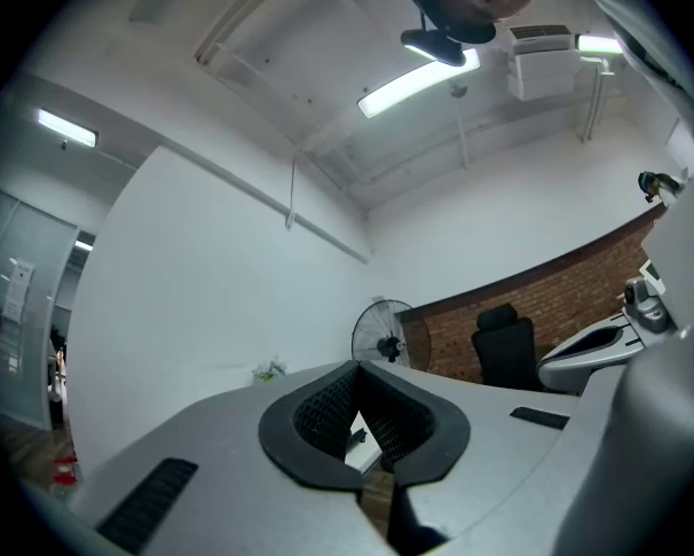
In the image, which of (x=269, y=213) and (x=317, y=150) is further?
(x=317, y=150)

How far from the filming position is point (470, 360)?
1543 mm

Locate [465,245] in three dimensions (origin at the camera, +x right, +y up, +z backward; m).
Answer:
(1.364, 0.370, -1.736)

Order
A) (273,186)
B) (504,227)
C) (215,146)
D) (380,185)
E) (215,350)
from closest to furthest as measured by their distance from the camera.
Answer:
(215,350), (215,146), (273,186), (504,227), (380,185)

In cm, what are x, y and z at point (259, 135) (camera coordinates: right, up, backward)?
(-83.4, 132.8, -125.7)

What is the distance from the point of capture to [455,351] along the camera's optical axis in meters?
1.67

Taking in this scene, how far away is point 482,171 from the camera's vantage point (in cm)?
173.3

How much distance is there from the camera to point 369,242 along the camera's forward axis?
2.54 meters

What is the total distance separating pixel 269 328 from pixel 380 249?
75.48 inches

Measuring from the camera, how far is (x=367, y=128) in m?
1.66

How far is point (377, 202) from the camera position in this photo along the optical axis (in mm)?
2629

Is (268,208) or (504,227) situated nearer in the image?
(268,208)

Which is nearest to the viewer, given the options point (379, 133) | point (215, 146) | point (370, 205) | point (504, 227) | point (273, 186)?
point (215, 146)

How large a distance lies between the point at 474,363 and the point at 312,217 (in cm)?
227.2

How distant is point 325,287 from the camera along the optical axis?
147.9 cm

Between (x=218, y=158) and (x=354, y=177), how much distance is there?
180.5cm

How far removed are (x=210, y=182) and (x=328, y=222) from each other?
3.649ft

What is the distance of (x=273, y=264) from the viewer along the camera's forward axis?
110.4cm

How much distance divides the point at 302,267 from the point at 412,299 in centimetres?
135.9

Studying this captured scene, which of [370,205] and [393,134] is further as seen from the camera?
[370,205]

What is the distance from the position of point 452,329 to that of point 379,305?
105.7 cm

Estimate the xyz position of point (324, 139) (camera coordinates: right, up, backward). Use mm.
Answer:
(-269, 1590, -1666)

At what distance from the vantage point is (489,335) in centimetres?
112.0
